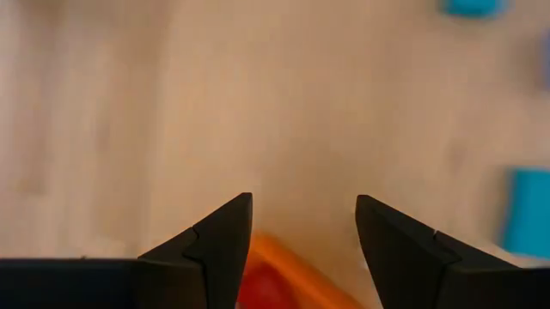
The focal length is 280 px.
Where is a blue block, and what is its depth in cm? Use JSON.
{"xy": [526, 239], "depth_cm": 20.3}
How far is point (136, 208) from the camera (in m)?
0.24
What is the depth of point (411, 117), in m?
0.21
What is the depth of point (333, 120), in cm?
21.8
